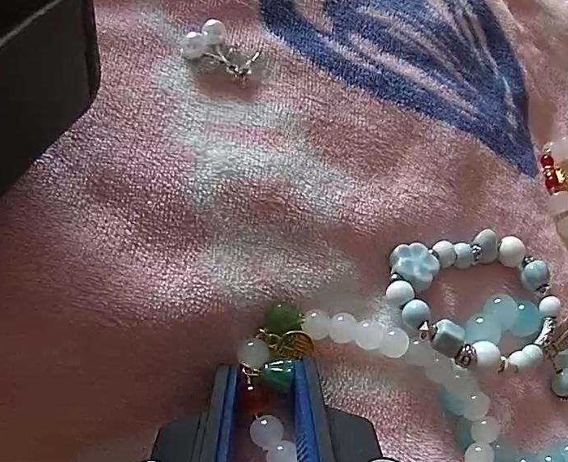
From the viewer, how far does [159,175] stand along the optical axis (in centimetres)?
12.9

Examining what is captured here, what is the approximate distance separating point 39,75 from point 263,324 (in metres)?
0.078

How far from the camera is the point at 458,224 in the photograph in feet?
0.512

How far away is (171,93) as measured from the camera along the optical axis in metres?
0.141

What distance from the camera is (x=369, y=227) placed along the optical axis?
0.143m

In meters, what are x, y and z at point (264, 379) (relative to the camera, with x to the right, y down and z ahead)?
(-0.005, 0.035, 0.117)

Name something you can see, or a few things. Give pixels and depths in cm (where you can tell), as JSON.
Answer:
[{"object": "white bead bracelet", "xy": [370, 344]}, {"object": "open black box", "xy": [3, 91], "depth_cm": 8.1}, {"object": "light blue bead bracelet", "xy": [550, 459]}, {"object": "blue-and-white bracelet", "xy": [468, 263]}]

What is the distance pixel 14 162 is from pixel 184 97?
5.8 centimetres

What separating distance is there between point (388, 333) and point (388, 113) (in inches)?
2.85

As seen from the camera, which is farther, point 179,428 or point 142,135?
point 142,135

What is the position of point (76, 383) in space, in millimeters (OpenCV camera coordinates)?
(-46, 34, 102)

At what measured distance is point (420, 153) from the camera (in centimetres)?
16.0

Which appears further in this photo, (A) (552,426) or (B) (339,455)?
(A) (552,426)

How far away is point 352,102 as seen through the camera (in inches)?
6.21

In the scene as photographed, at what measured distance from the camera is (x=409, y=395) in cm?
12.6

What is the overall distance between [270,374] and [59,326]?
0.051 meters

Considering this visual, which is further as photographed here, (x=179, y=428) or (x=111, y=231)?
(x=111, y=231)

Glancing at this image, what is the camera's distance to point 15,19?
0.098 metres
